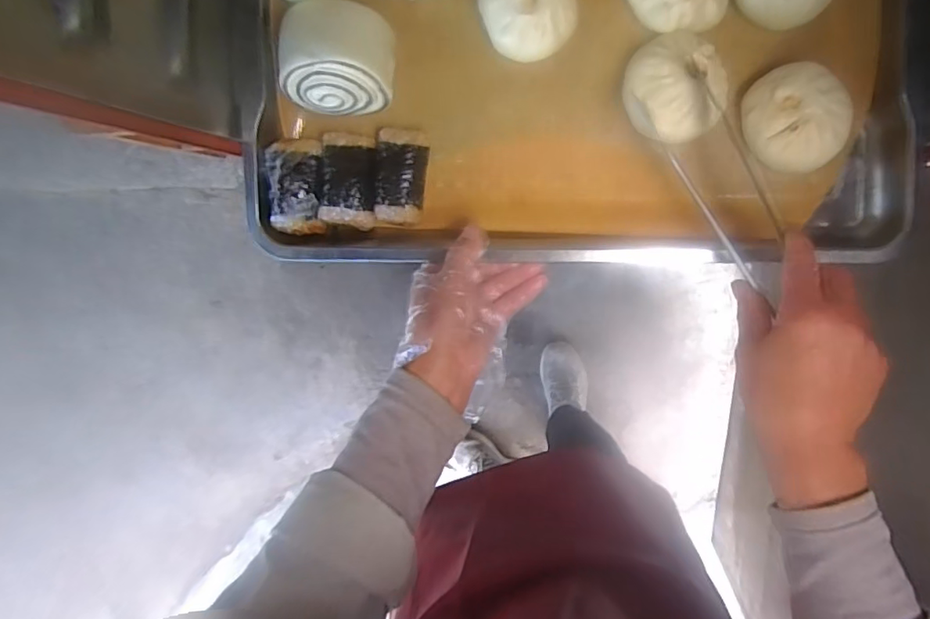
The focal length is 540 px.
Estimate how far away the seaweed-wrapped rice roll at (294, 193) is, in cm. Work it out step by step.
Opposite edges: (294, 139), (298, 235)
Physical size ~ 8.6 cm
Apparent size = sqrt((298 - 294)**2 + (235 - 139)**2) = 96 px
Distance = focal length * physical size / apparent size = 540 * 8.6 / 96 = 48.4 cm
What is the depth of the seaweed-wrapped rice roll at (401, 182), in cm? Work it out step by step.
Opposite edges: (403, 129), (399, 226)
Physical size ~ 8.9 cm
Apparent size = sqrt((403 - 399)**2 + (226 - 129)**2) = 97 px
Distance = focal length * physical size / apparent size = 540 * 8.9 / 97 = 49.5 cm
